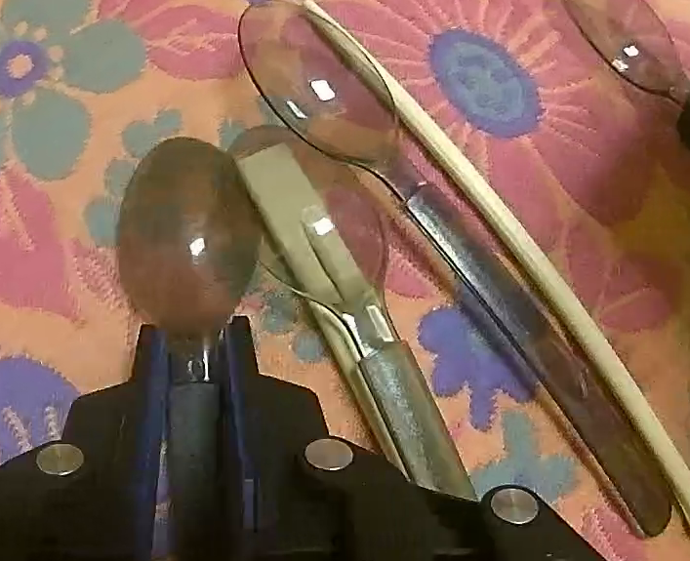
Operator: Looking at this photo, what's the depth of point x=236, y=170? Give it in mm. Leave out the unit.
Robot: 138
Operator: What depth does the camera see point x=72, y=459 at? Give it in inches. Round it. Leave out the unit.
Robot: 3
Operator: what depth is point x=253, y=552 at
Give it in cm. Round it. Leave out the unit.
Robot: 7
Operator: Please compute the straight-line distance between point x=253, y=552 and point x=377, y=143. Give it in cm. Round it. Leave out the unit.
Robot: 11
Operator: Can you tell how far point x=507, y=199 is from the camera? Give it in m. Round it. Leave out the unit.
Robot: 0.15
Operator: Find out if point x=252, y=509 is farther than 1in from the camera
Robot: yep
